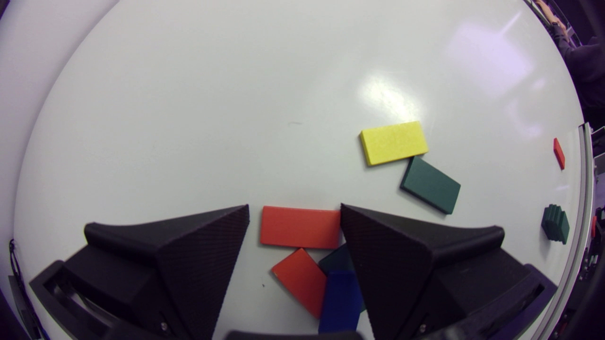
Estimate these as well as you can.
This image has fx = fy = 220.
Please give distance of the yellow brick located at (393, 142) from the spot at (217, 216). I need it in mm. Tell me briefly.
Answer:
Around 99 mm, point to point.
What's the range from the camera to the red brick located at (300, 228)? I need it in mm. Tell me briefly.
Answer:
Maybe 107 mm.
how far behind the blue brick located at (340, 302), depth-wise, is the yellow brick located at (393, 142)? I need it in mm. Tell me briefly.
Answer:
My estimate is 23 mm.
Work out which of the green brick located at (431, 184) and the spot at (332, 37) is closer to the camera. Tell me briefly.
Answer:
The green brick located at (431, 184) is the nearer one.
Can you tell how far the spot at (228, 80) is from the camera? I need it in mm. Tell me briefly.
Answer:
The camera is 134 mm from the spot at (228, 80).
